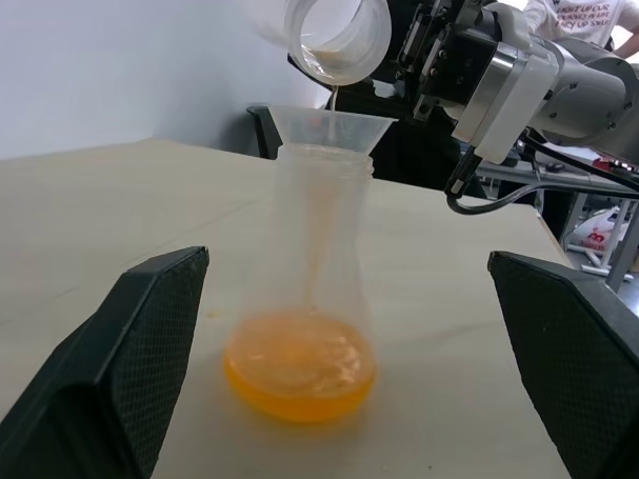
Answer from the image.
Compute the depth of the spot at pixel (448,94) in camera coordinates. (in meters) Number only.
0.198
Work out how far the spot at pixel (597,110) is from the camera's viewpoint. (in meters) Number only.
0.234
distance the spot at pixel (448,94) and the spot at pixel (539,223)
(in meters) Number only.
0.521
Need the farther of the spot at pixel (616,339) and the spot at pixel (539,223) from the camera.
spot at pixel (539,223)
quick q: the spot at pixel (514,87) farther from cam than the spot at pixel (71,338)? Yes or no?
Yes.
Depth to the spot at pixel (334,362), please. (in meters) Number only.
0.247
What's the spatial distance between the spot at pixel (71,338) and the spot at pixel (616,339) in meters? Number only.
0.081
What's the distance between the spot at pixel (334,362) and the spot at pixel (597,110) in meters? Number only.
0.211
